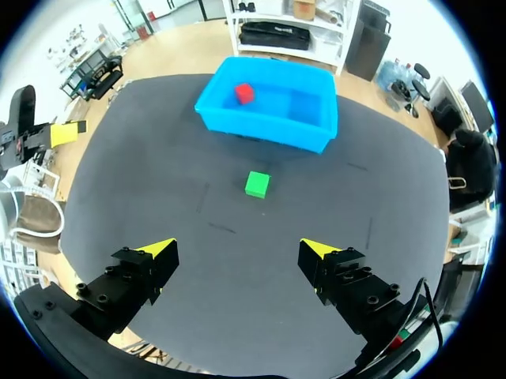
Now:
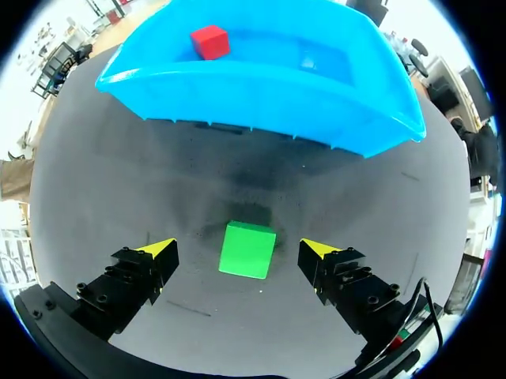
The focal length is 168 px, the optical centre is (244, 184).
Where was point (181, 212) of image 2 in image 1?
[228, 173]
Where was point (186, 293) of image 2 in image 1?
[223, 216]
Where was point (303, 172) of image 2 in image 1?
[286, 159]
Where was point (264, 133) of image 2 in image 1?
[269, 142]
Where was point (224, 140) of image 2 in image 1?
[250, 144]
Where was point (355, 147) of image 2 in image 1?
[311, 147]
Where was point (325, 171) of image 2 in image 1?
[296, 159]
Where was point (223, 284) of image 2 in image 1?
[244, 209]
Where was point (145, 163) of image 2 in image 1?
[209, 151]
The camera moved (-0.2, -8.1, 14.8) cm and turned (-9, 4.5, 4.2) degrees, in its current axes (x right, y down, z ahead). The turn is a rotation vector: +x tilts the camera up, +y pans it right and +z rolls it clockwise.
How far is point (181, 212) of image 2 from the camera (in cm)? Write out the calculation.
Match in image 1: (228, 173)
Lens distortion: small
With the camera's turn undone = (228, 173) rotated by (9, -4.5, -4.2) degrees = (212, 147)
Shift in y = 147 − 212 = -65 px
Pixels from centre = 147 − 184 = -37 px
Depth = (focal length × move down − pixels from centre × move ahead) ÷ shift = (168 × (-8.1) − (-37) × 14.8) ÷ (-65) = (-1360.8 − (-547.6)) ÷ (-65) = -813.2 ÷ (-65) = 12.5 cm
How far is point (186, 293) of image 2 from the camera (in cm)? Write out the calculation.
Match in image 1: (223, 216)
Lens distortion: too large to triangulate
Estimated depth ≈ 11.6 cm
